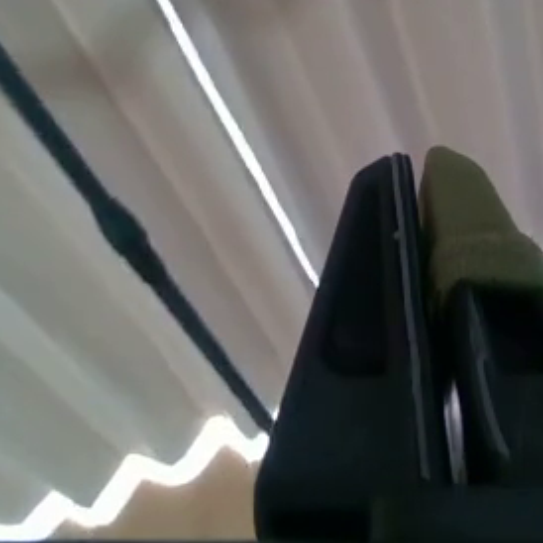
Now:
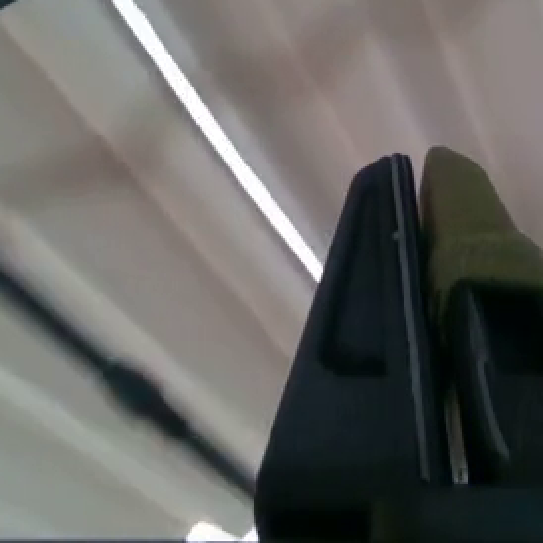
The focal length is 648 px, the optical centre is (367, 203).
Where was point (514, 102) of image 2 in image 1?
[446, 48]
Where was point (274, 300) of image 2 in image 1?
[227, 217]
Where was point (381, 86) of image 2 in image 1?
[336, 19]
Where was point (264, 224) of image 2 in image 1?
[225, 138]
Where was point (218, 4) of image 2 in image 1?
out of view
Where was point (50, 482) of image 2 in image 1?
out of view
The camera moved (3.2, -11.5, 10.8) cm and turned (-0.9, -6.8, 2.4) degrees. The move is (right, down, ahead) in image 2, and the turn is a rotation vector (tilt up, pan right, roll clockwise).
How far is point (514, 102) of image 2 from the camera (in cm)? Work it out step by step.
In image 1: (446, 48)
Lens distortion: small
Without the rotation = (446, 48) rotated by (0.9, 6.8, -2.4) degrees = (519, 29)
Disparity in y = 29 - 102 = -73 px
Pixels from centre = 29 - 203 = -174 px
Depth = (focal length * move down - pixels from centre * move ahead) / disparity = (648 * (-11.5) - (-174) * 10.8) / (-73) = (-7452 - (-1879.2)) / (-73) = -5572.8 / (-73) = 76.3 cm
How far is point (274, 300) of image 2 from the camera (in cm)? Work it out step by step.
In image 1: (227, 217)
Lens distortion: small
Without the rotation = (227, 217) rotated by (0.9, 6.8, -2.4) degrees = (306, 211)
Disparity in y = 211 - 300 = -89 px
Pixels from centre = 211 - 203 = 8 px
Depth = (focal length * move down - pixels from centre * move ahead) / disparity = (648 * (-11.5) - 8 * 10.8) / (-89) = (-7452 - 86.4) / (-89) = -7538.4 / (-89) = 84.7 cm
